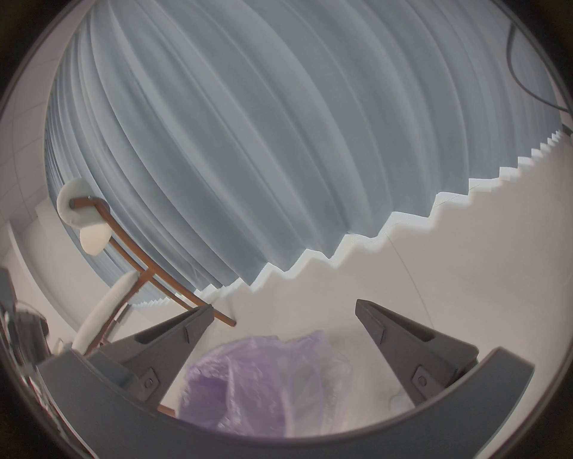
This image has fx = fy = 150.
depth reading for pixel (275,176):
47 cm.
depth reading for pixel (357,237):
57 cm.
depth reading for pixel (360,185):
41 cm.
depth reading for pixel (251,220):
52 cm.
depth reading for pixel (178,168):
48 cm.
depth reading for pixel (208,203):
56 cm.
